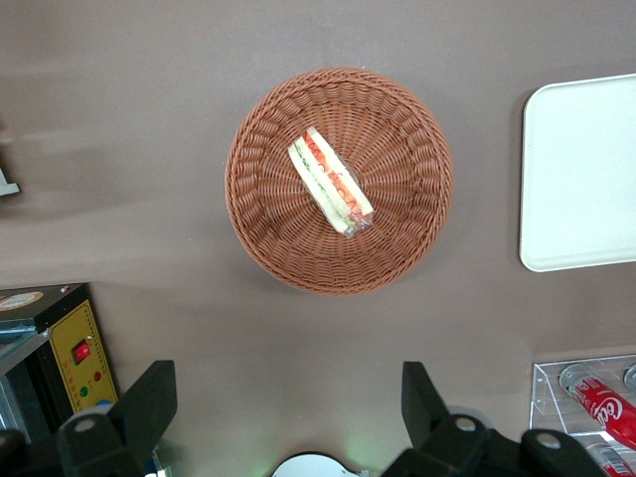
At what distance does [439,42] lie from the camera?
49.6 cm

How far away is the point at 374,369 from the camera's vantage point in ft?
2.10

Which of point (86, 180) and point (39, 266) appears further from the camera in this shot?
point (39, 266)

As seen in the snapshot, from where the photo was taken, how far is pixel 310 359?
63.2 cm

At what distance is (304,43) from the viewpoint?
1.627 feet

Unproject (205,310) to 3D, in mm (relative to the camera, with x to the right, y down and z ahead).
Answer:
(-182, 105, 607)

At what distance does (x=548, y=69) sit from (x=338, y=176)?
1.058ft

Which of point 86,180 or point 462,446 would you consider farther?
point 86,180

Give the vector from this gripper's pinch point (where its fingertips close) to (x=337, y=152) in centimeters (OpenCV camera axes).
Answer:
(3.4, -17.3, 34.9)

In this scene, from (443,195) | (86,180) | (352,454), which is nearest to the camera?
(443,195)

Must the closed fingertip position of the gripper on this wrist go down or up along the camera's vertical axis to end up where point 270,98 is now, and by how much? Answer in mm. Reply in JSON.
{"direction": "up", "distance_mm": 226}

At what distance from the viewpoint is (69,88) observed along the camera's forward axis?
1.677ft

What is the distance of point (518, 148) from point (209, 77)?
1.420ft

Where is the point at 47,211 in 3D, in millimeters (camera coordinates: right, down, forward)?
(-400, -48, 559)

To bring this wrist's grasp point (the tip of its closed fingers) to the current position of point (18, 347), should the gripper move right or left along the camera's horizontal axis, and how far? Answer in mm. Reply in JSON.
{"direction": "left", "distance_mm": 341}

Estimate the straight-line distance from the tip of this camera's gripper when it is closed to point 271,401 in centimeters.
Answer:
54.4

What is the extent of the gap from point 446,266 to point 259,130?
13.28 inches

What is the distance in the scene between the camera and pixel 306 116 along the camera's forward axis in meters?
0.51

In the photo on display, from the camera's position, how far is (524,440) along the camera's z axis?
0.10 meters

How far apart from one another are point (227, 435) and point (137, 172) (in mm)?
469

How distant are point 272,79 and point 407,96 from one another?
18.0cm

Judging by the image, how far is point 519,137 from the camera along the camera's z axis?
0.53 m

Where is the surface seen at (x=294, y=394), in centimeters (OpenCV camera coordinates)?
(-4.4, 25.5, 65.2)

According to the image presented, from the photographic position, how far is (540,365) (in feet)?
2.08

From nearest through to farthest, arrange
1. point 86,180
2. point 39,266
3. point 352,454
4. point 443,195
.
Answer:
point 443,195 < point 86,180 < point 39,266 < point 352,454

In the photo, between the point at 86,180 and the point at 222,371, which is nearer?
the point at 86,180

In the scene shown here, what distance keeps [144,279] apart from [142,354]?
0.437ft
